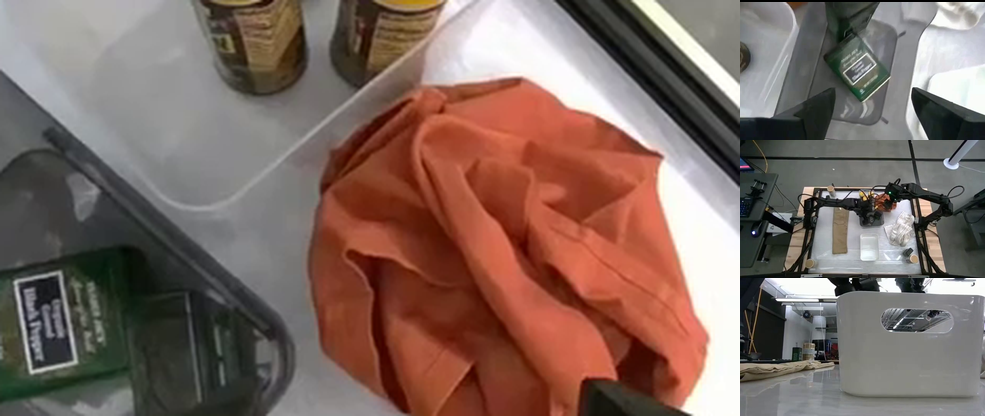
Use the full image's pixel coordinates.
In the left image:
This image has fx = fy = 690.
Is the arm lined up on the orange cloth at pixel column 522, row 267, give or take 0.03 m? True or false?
False
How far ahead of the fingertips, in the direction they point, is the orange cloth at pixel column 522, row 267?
19.8 cm ahead.
